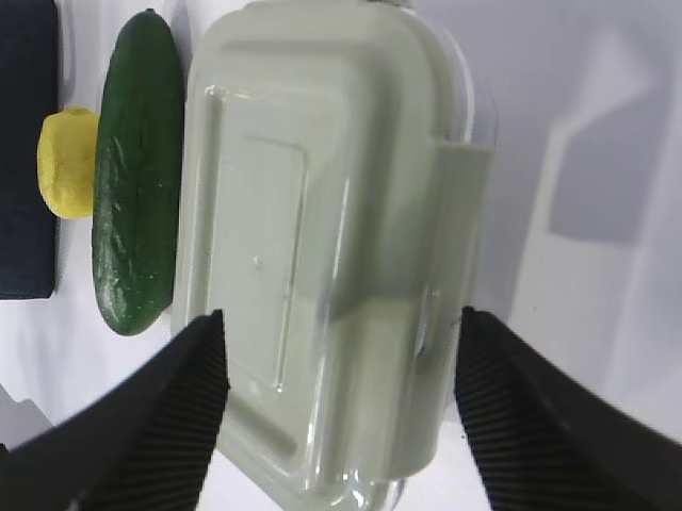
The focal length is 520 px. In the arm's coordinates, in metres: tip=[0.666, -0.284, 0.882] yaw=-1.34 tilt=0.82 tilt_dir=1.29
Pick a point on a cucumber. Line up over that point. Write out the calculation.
Cucumber: at (139, 165)
Spot straight below the gripper: (362, 338)
Offset right in the picture ≈ -0.172 m
Offset up in the picture ≈ 0.053 m
Picture right, in the arm's axes = (cos(yaw), sin(yaw)) = (cos(-1.34), sin(-1.34)) = (0.229, -0.973)
Picture up, in the arm's axes = (-sin(yaw), cos(yaw)) = (0.973, 0.229)
Move = offset right × picture right + offset up × picture up = -0.172 × (0.229, -0.973) + 0.053 × (0.973, 0.229) = (0.012, 0.179) m
New position = tip + move = (0.666, -0.284) + (0.012, 0.179) = (0.678, -0.105) m
Distance to move = √(0.012² + 0.179²) = 0.179 m
Lined up to begin with (within 0.02 m)? 0.179 ≥ 0.02, so no
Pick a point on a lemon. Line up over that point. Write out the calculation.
Lemon: at (67, 144)
Spot straight below the gripper: (362, 338)
Offset right in the picture ≈ -0.250 m
Offset up in the picture ≈ 0.069 m
Picture right, in the arm's axes = (cos(yaw), sin(yaw)) = (cos(-1.34), sin(-1.34)) = (0.229, -0.973)
Picture up, in the arm's axes = (-sin(yaw), cos(yaw)) = (0.973, 0.229)
Move = offset right × picture right + offset up × picture up = -0.250 × (0.229, -0.973) + 0.069 × (0.973, 0.229) = (0.010, 0.259) m
New position = tip + move = (0.666, -0.284) + (0.010, 0.259) = (0.676, -0.025) m
Distance to move = √(0.010² + 0.259²) = 0.259 m
Lined up to begin with (within 0.02 m)? 0.259 ≥ 0.02, so no
